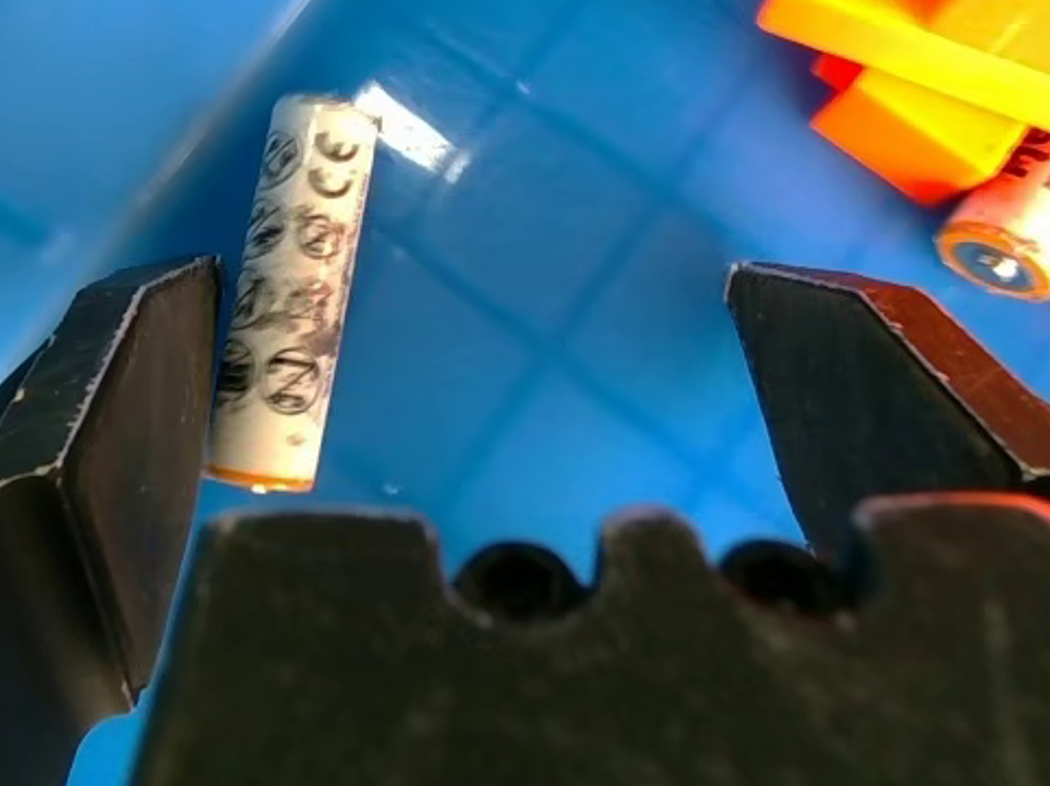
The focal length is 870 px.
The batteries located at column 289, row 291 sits 4 inches from the camera.
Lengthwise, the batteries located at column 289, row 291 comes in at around 2 inches.
